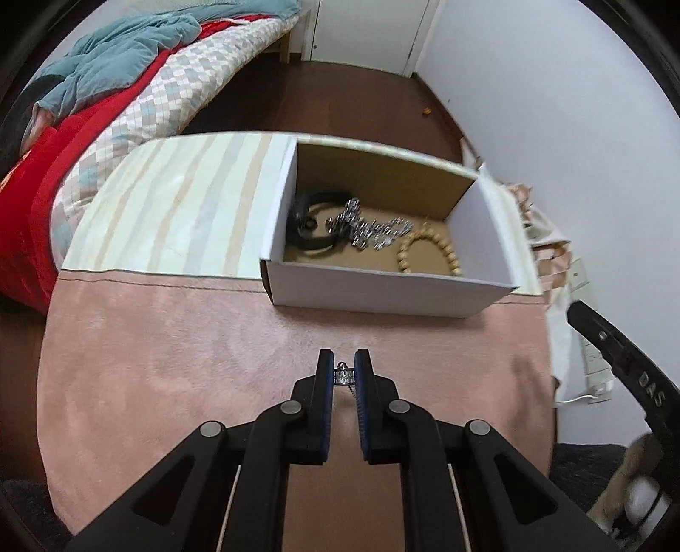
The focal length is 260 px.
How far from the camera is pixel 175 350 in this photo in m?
0.171

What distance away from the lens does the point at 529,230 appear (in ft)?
1.931

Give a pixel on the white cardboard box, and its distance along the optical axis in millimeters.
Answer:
(383, 293), 175 millimeters

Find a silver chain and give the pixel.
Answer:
(370,227)

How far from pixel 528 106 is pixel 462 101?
1.906 feet

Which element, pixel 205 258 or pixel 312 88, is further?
pixel 312 88

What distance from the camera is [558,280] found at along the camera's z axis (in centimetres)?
55.1

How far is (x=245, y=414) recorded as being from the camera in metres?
0.164

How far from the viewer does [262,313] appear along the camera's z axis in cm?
19.8

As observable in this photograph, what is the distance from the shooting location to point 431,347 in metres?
0.211

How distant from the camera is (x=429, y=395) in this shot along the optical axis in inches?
7.59

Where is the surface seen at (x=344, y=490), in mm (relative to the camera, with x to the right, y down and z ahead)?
(2, 150, 151)

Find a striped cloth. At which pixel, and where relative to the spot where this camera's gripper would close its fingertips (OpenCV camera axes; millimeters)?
(179,212), offset (-167, -113, 91)

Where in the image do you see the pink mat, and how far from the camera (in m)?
(169, 361), 0.166 m

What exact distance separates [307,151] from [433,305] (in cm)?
16.6

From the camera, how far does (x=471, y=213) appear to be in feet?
0.738

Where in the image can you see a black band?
(305,221)

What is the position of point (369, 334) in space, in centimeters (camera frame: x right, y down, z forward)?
(2.2, 3.7, 20.6)

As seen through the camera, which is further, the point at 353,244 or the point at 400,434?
the point at 353,244

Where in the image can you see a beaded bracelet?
(429, 250)

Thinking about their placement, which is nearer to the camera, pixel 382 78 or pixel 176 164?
pixel 176 164

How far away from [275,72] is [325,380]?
6.654 ft

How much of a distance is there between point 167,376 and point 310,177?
0.697ft
